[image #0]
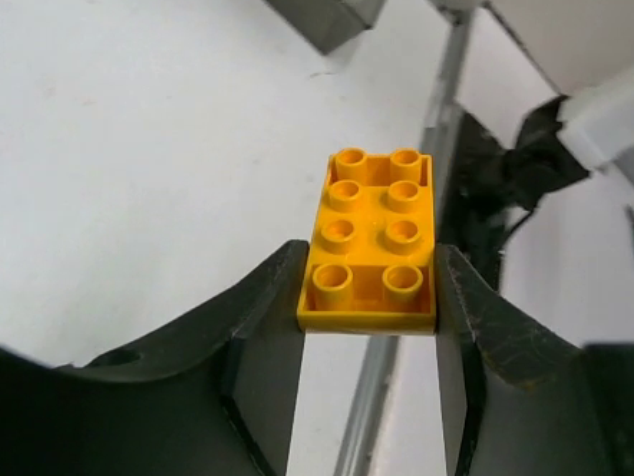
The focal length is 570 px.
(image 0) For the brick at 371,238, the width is 0.031 m.
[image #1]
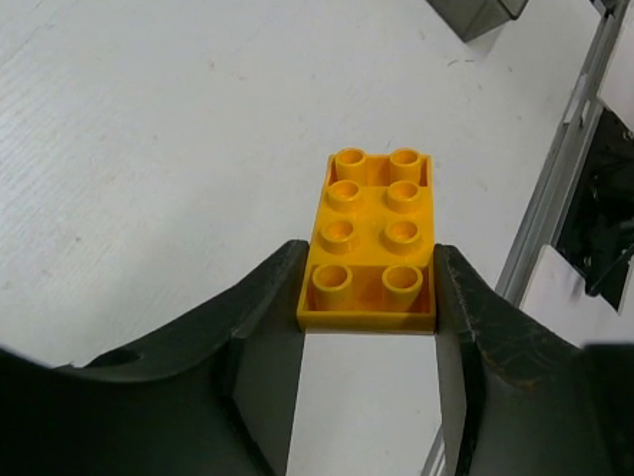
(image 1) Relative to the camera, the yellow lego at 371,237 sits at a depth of 0.148 m.
